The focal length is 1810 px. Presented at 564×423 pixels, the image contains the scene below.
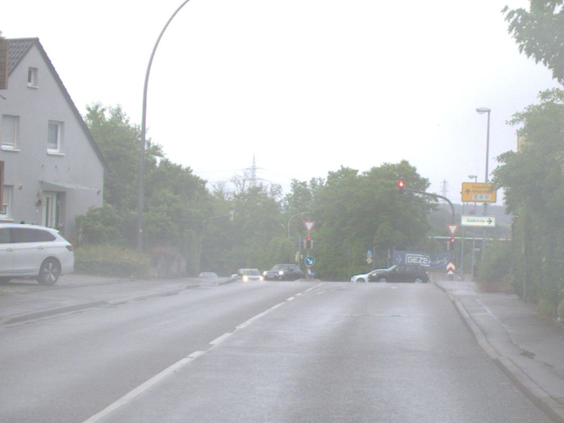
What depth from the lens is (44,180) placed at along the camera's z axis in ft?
228

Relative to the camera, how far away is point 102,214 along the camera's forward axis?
66360 mm

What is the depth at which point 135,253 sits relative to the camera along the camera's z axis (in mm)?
56753

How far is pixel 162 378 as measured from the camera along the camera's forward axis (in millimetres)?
18569

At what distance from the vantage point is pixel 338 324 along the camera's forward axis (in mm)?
29786

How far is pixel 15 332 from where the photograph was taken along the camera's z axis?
86.8 ft

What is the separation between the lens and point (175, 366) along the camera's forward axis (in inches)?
796

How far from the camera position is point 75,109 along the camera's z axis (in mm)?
70802
